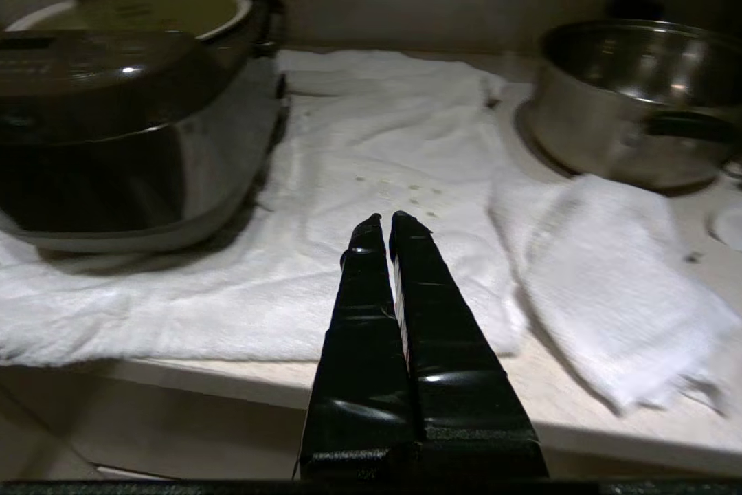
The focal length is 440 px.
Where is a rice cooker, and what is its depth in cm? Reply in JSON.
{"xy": [95, 131], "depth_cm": 30.6}
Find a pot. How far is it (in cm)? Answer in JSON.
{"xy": [672, 91], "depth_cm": 57.1}
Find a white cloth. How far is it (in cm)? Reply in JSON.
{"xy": [639, 324], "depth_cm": 34.0}
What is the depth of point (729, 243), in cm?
45.8
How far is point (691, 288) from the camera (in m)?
0.347
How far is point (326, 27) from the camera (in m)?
0.728
